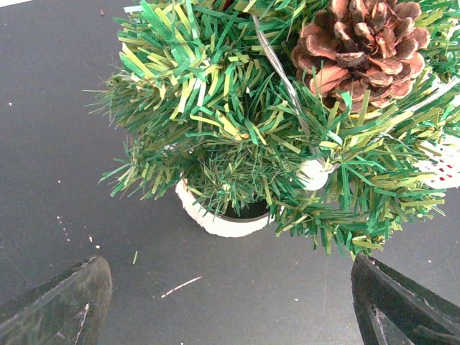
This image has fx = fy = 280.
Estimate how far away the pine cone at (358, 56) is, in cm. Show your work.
Actual size: about 4.4 cm
Edge pixels: (291, 56), (422, 56)
Size in pixels = 422 - 291 = 131 px
Depth = focal length * actual size / size in pixels = 280 * 4.4 / 131 = 9.4 cm
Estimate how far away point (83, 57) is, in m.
0.39
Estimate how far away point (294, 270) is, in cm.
29.7
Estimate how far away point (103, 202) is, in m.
0.30
